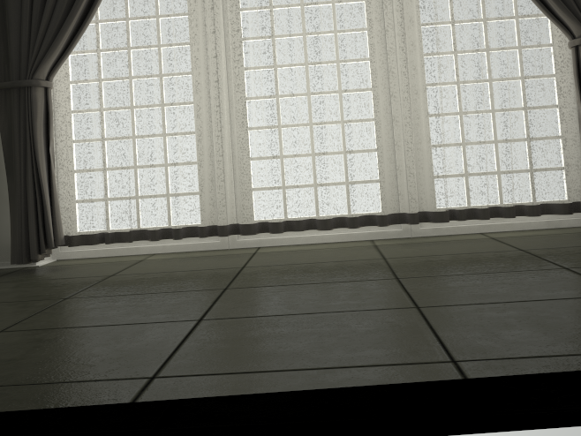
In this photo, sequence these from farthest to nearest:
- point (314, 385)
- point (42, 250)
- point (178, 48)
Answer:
point (178, 48)
point (42, 250)
point (314, 385)

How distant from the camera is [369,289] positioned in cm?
263

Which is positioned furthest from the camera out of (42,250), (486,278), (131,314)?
(42,250)

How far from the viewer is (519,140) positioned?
3.99m

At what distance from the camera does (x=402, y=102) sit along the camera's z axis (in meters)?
3.94

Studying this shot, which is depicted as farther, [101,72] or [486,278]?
[101,72]

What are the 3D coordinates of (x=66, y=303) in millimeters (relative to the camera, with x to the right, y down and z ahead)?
(-783, 295, 2769)

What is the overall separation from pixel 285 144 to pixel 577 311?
2.21 m

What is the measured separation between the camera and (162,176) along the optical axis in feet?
13.4

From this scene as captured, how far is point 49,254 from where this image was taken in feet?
13.2

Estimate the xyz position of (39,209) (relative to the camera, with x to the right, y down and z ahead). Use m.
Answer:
(-1.22, -0.04, 3.78)

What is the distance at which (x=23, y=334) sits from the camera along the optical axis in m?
2.24

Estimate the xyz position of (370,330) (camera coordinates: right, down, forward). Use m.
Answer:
(0.20, 0.27, 1.98)

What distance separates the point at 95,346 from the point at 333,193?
2195 mm

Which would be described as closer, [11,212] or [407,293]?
[407,293]

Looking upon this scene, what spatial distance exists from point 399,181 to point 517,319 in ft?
6.87

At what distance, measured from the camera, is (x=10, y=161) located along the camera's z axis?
396 centimetres

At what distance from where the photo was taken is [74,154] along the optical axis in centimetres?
403

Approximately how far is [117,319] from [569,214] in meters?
2.46

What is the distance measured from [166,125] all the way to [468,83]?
1.58 m

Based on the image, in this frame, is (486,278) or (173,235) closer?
(486,278)

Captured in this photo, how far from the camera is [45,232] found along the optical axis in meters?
3.88

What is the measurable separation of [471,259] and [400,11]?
1.40m
